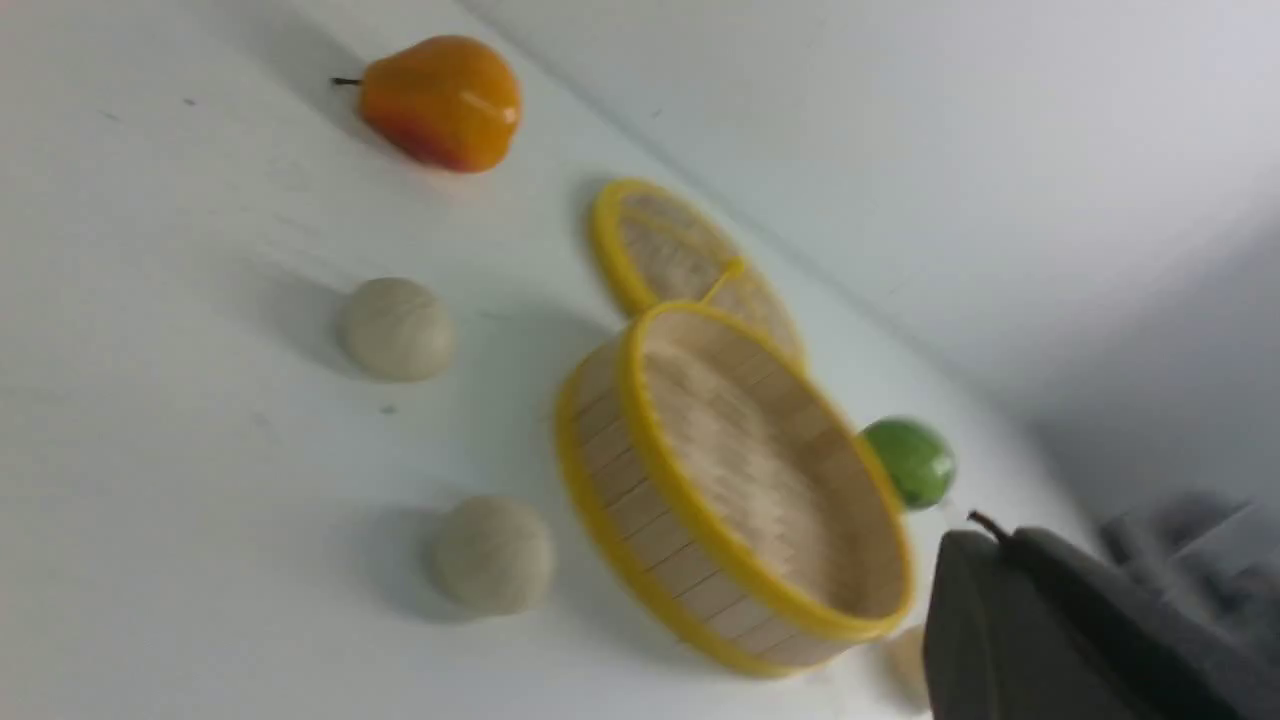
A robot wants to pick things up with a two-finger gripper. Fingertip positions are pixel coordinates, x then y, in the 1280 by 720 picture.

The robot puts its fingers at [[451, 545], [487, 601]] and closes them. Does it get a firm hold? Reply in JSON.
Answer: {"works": false, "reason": "too_narrow"}

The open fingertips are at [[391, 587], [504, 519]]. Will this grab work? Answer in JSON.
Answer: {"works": true}

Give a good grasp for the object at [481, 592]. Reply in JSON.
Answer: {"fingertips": [[423, 500], [516, 648]]}

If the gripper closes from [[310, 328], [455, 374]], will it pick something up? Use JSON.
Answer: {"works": true}

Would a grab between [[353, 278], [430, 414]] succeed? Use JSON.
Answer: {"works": true}

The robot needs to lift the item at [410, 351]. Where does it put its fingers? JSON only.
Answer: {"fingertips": [[344, 280], [417, 411]]}

